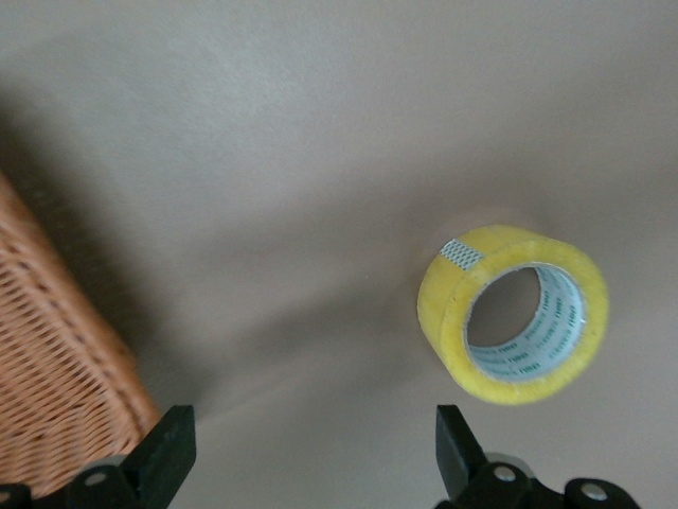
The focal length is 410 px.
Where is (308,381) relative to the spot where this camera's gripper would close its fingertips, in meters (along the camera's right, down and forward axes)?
(-0.013, 0.024, 0.127)

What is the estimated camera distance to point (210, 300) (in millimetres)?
266

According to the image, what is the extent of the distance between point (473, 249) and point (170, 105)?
199mm

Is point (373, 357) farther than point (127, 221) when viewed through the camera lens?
Yes

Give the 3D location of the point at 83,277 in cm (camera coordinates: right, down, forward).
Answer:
(-15.9, 1.1, 25.0)

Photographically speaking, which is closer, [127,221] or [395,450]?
[127,221]

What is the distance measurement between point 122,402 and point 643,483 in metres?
0.417

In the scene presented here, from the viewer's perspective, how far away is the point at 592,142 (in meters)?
0.270

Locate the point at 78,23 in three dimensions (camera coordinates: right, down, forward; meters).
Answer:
(-0.142, -0.127, 0.220)

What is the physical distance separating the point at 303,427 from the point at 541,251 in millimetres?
203

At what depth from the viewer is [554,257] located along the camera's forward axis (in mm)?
243

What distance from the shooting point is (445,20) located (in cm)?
24.1

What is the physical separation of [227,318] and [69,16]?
19.1 cm

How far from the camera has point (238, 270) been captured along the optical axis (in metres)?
0.264

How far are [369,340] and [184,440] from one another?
16.5 centimetres

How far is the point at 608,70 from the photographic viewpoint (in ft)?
0.849

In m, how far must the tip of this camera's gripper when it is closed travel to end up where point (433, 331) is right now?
0.118

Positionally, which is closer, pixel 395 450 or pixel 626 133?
pixel 626 133

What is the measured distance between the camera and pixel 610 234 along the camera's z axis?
0.289 m

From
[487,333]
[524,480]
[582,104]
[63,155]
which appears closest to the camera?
[524,480]

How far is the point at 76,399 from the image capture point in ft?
0.880

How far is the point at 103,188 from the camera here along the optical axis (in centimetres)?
24.0

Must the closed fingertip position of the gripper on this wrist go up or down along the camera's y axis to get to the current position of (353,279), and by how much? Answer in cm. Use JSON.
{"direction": "up", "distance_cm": 4.9}

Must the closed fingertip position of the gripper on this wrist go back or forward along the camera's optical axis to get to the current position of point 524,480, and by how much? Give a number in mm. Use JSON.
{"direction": "back", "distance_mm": 63}

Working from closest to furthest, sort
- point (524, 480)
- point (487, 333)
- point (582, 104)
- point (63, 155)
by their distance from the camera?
point (524, 480)
point (63, 155)
point (582, 104)
point (487, 333)

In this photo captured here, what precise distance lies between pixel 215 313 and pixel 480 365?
17.6cm

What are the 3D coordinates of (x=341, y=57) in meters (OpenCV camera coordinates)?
(0.000, -0.118, 0.240)
